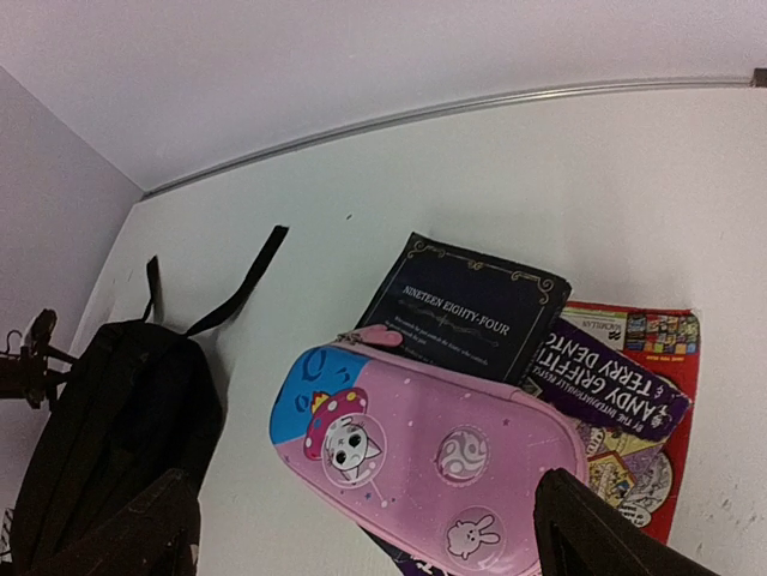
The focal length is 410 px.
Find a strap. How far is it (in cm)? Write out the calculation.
Position in the image: (230, 306)
Edge pixels: (204, 330), (287, 232)
Apparent span = √((287 − 204)² + (330 − 232)²) = 128 px
Physical span ≈ 15.5 cm
Distance from the camera = focal length × physical span / apparent span = 410 × 15.5 / 128 = 49.6 cm
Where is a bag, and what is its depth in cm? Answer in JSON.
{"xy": [433, 455], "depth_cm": 20.1}
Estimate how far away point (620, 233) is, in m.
0.300
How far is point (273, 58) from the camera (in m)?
0.478
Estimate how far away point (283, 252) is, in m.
0.469
